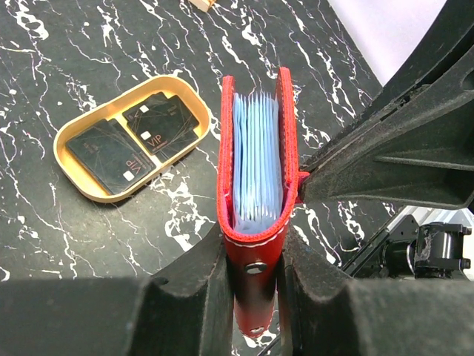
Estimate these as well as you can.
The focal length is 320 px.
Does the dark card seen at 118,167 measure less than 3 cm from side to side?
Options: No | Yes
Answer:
No
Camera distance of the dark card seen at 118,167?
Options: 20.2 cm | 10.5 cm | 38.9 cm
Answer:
38.9 cm
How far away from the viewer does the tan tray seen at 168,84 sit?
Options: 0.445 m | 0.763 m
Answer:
0.445 m
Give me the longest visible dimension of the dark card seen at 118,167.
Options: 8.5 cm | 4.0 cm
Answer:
8.5 cm
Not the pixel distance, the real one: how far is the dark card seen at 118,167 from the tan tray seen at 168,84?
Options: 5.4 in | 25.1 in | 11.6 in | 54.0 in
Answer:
5.4 in
